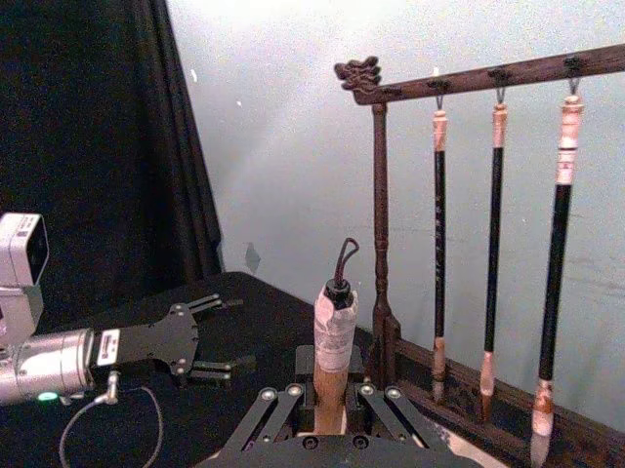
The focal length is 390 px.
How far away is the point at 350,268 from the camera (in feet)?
1.987

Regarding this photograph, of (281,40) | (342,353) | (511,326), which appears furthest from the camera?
(281,40)

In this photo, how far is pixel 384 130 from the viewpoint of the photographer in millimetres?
330

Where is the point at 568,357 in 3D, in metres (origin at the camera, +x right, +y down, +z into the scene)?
(0.255, 0.121, 0.375)

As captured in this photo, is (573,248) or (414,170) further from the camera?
(414,170)

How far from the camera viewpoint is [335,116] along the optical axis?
54.7cm

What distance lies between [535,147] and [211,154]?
705 mm

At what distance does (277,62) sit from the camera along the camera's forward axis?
61.6 cm

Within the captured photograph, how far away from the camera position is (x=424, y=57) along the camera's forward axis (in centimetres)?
41.6

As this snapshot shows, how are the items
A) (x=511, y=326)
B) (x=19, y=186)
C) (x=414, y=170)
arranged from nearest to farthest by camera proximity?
1. (x=511, y=326)
2. (x=414, y=170)
3. (x=19, y=186)

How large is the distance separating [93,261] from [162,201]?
0.681 ft

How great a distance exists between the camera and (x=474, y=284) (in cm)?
43.8

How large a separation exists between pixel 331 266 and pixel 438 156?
1.262ft

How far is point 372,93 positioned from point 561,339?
0.992 feet

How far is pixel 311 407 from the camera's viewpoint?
0.130 metres

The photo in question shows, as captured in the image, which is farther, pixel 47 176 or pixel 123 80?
pixel 123 80

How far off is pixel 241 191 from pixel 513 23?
1.944 ft

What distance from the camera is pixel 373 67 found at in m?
0.322

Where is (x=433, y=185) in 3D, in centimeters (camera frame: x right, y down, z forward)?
(14.4, -5.7, 44.9)

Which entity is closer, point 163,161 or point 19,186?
point 19,186

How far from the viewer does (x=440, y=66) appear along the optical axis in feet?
1.324

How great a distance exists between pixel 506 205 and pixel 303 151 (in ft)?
1.098

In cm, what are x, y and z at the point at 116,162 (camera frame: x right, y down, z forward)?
(-43.9, -16.4, 86.8)
